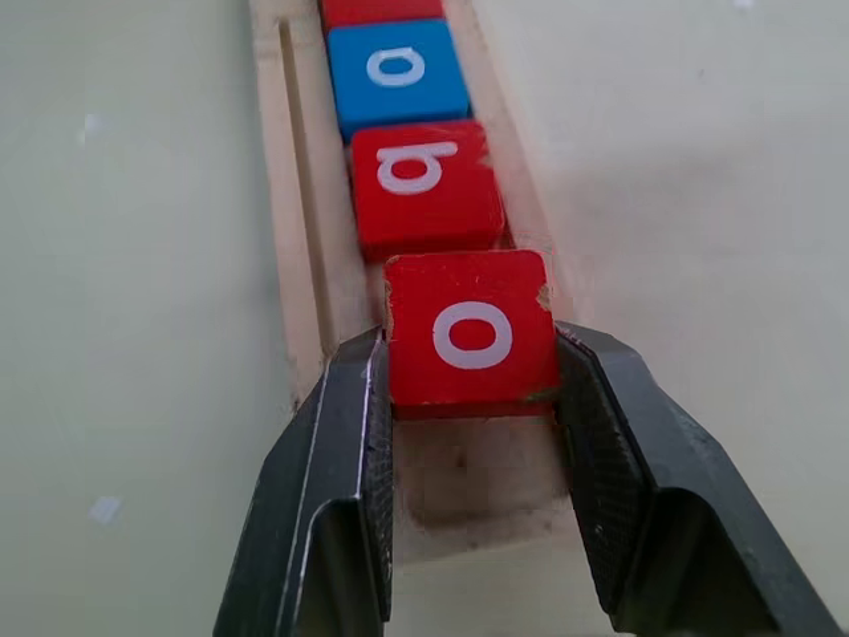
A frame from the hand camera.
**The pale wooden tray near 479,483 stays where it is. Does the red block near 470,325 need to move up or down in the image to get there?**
down

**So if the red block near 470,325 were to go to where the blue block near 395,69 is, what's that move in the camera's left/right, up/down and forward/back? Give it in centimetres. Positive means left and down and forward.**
(1.5, -6.3, 3.4)

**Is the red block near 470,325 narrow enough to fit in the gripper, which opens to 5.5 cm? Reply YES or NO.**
YES

